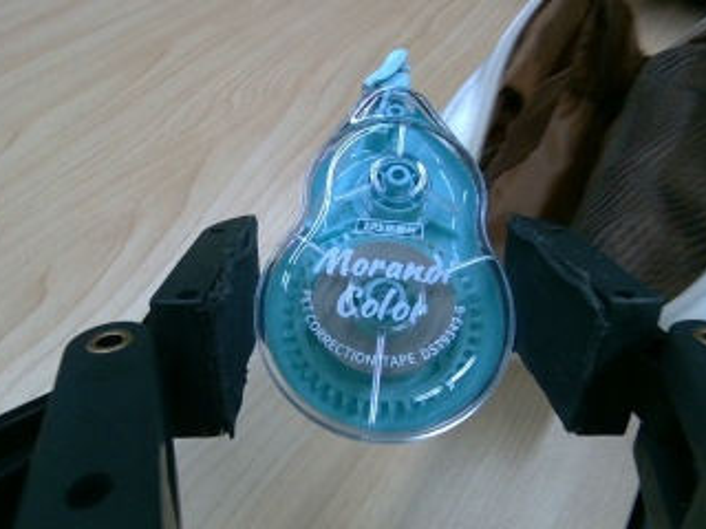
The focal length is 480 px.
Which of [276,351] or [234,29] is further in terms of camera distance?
[234,29]

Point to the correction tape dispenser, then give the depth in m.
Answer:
[387, 298], 0.086 m

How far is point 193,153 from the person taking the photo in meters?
0.274

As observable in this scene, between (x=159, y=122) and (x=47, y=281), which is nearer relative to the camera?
(x=47, y=281)

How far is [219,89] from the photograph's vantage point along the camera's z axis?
309mm

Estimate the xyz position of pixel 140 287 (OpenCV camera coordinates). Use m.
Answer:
(-0.099, 0.011, 0.221)

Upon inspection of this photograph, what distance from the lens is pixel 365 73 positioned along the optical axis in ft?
1.080

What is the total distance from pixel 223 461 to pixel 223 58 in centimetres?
26.5

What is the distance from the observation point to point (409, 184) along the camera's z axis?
9.4cm

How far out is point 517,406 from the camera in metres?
0.201

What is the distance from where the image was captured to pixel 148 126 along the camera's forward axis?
28.4cm

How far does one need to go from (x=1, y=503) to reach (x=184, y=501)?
0.400 ft

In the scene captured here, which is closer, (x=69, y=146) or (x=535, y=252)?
(x=535, y=252)

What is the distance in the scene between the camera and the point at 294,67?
32.8 cm

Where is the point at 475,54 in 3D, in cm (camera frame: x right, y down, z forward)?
(9.1, -15.6, 35.5)

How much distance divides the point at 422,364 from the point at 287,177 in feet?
0.658

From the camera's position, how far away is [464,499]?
0.179 meters

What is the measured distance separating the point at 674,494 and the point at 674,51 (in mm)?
270
